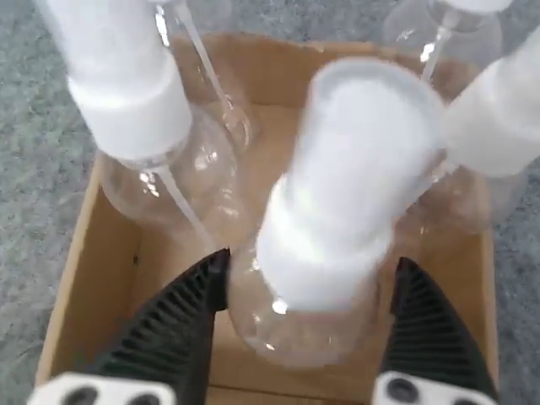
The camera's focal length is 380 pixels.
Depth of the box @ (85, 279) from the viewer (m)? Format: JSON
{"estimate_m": 0.15}
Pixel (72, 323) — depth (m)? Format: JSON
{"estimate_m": 0.14}
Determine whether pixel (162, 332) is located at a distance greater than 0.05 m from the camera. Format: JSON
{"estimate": true}
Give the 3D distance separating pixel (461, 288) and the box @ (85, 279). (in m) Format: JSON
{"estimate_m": 0.15}
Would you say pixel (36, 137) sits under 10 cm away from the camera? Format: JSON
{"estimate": false}
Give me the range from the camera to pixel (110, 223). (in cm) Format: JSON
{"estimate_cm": 17}
